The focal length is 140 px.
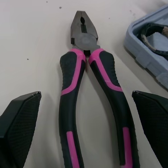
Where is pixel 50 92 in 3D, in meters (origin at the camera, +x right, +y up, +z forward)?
(-0.029, -0.007, 0.114)

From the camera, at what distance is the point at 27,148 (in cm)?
7.5

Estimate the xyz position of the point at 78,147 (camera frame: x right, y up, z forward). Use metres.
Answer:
(-0.004, -0.041, 0.087)

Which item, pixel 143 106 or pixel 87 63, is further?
pixel 87 63

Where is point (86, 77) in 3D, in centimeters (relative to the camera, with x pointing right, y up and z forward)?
(0.2, 0.5, 12.2)

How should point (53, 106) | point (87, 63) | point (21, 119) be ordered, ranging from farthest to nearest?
point (87, 63) → point (53, 106) → point (21, 119)

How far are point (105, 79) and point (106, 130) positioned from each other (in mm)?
39

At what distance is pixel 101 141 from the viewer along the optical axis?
9.9 centimetres

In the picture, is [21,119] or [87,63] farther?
[87,63]

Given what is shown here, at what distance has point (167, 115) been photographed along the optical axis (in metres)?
0.066

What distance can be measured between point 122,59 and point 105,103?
0.051m

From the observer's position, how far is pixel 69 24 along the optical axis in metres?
0.155

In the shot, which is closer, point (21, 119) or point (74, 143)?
point (21, 119)

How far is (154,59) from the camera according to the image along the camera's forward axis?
0.392ft

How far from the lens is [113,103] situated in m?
0.103

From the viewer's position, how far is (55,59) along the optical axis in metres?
0.130

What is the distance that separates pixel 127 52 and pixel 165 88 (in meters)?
0.049

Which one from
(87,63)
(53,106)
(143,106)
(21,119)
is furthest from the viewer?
(87,63)

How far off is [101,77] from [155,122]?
51mm

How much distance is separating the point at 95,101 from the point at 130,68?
1.93 inches

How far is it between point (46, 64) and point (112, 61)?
0.061m

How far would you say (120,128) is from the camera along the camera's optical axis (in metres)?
0.094

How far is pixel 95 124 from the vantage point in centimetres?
10.4
